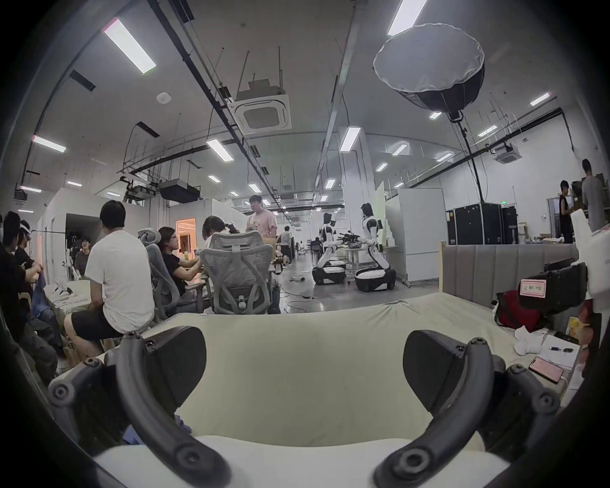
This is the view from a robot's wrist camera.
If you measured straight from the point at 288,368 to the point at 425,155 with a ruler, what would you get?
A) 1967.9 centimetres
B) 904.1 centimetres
B
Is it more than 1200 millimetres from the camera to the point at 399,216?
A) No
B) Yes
B
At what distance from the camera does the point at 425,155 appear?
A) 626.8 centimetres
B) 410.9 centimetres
A
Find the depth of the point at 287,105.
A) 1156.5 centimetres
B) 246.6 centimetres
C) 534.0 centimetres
B
